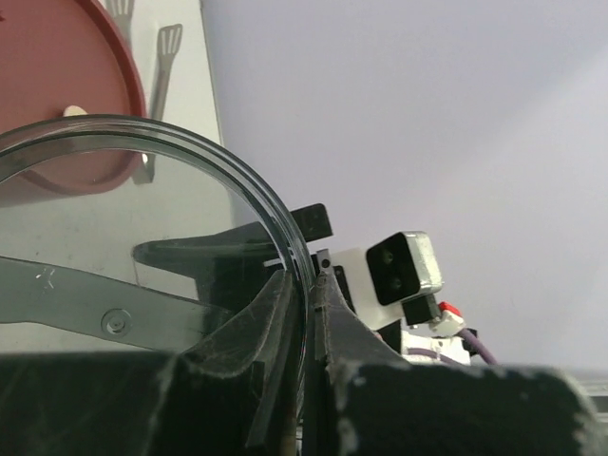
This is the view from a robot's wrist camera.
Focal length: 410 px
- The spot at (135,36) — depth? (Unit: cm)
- approx. 60.2 cm
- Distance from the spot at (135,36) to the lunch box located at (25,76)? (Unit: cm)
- approx. 41.5 cm
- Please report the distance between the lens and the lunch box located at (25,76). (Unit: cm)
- approx. 24.2 cm
